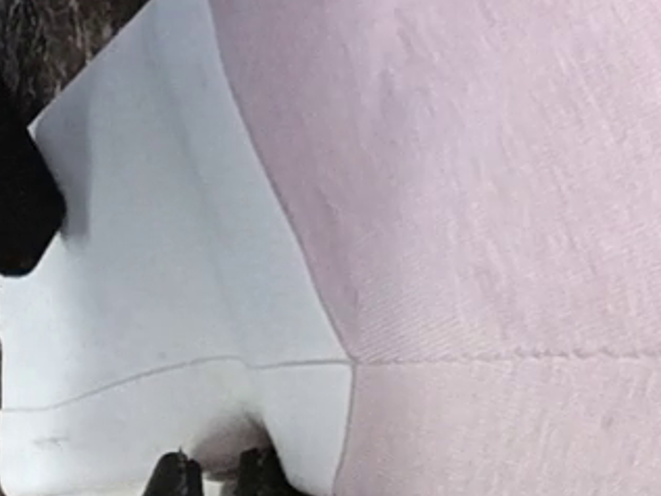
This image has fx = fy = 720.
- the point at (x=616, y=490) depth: 6.5 centimeters.
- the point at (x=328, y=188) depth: 8.6 centimeters.
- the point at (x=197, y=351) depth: 10.3 centimeters.
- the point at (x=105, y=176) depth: 11.4 centimeters.
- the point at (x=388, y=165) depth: 8.0 centimeters.
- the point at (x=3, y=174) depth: 9.5 centimeters.
